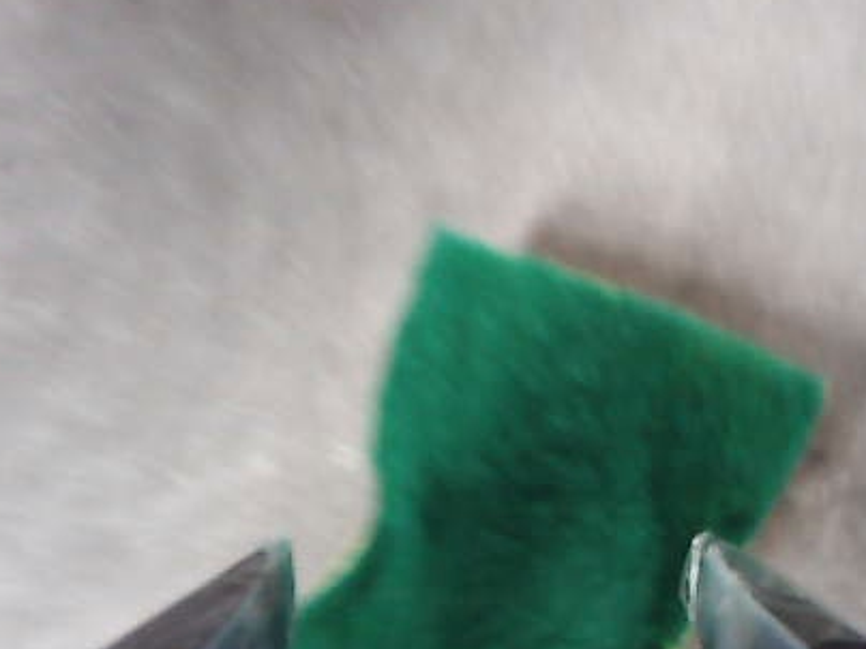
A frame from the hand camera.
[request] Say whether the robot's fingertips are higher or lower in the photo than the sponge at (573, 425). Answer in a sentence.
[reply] In the photo, the robot's fingertips appear lower than the sponge at (573, 425).
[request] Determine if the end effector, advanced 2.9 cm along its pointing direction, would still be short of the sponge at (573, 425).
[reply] yes
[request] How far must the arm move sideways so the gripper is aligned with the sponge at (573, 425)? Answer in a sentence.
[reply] In the left-right direction, the sponge at (573, 425) is displaced from the claw by 1.4 cm right.
